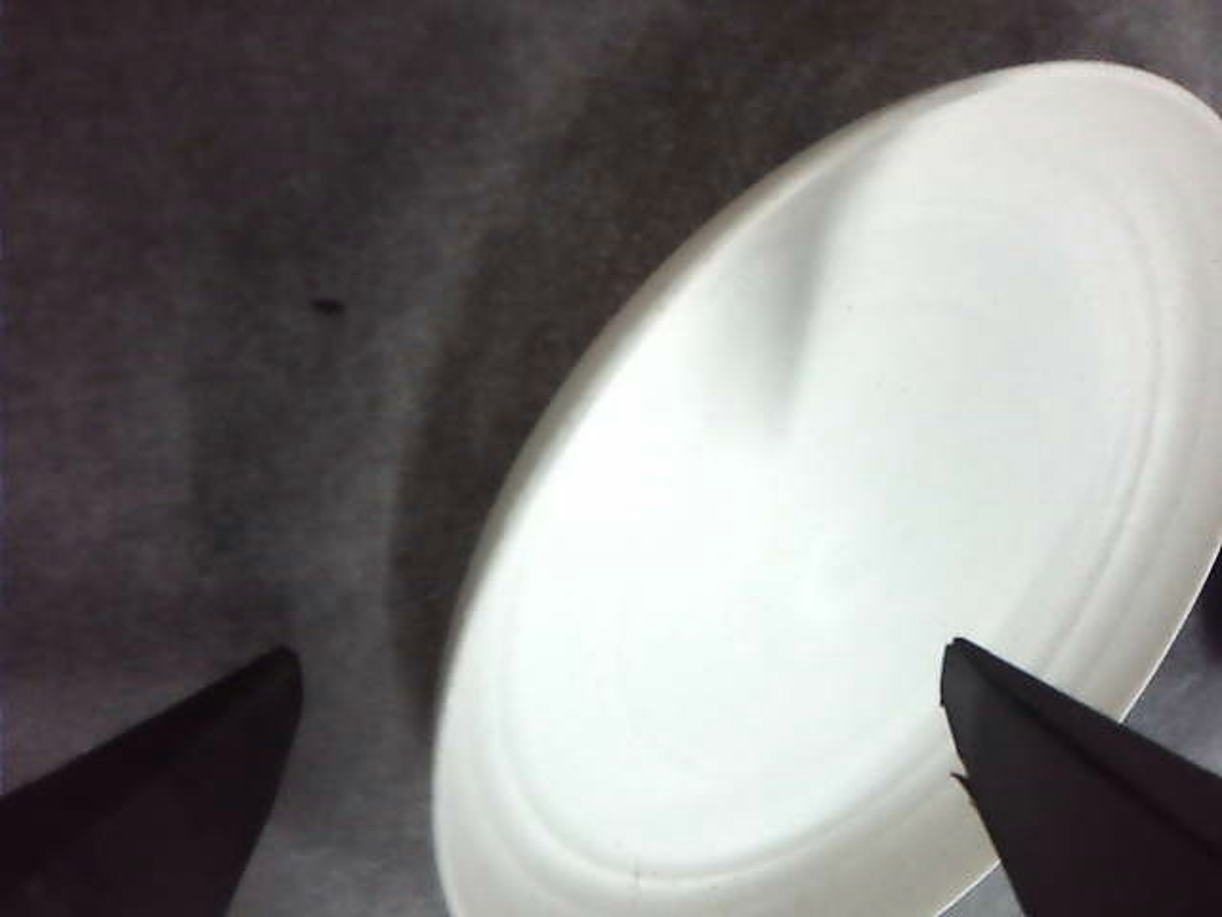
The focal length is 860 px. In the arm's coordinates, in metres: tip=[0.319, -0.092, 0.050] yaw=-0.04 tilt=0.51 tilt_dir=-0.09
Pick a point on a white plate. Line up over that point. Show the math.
White plate: at (905, 411)
Spot straight below the gripper: (561, 592)
Gap right in the picture ≈ 0.075 m
Gap up in the picture ≈ 0.019 m
Picture right, in the arm's axes = (cos(yaw), sin(yaw)) = (cos(-0.04), sin(-0.04)) = (0.999, -0.040)
Picture up, in the arm's axes = (-sin(yaw), cos(yaw)) = (0.040, 0.999)
Move = gap right × picture right + gap up × picture up = 0.075 × (0.999, -0.040) + 0.019 × (0.040, 0.999) = (0.076, 0.016) m
New position = tip + move = (0.319, -0.092) + (0.076, 0.016) = (0.395, -0.076) m
Distance to move = √(0.076² + 0.016²) = 0.078 m
Lined up before moving (within 0.02 m)? 0.078 ≥ 0.02, so no
